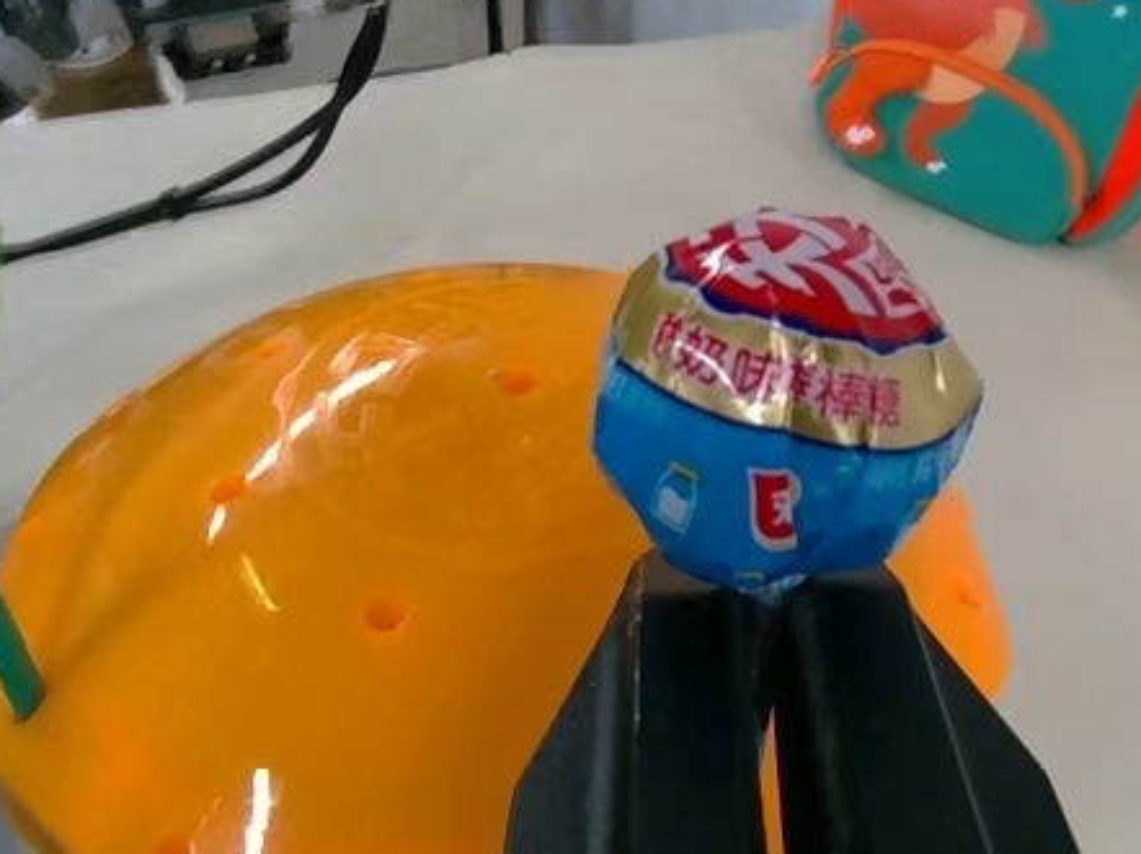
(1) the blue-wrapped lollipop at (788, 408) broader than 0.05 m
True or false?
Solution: false
